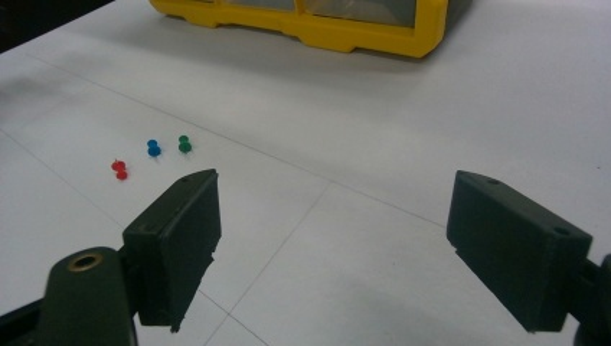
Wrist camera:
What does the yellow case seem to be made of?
It seems to be made of plastic.
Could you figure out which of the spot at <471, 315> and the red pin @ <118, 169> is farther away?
The red pin @ <118, 169> is the farther one.
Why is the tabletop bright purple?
The tabletop isn't purple; it is a whitish grey with thin lines on it.
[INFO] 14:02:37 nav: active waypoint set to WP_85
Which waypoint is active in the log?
WP_85
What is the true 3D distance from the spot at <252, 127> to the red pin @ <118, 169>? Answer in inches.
They're about 4.0 inches apart.
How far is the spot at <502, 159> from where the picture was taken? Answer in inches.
Close to 7.4 inches.
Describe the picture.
Dark gripper fingers reach over a pale, lined surface with a few small colored push pins on it and part of a yellow case at the top.
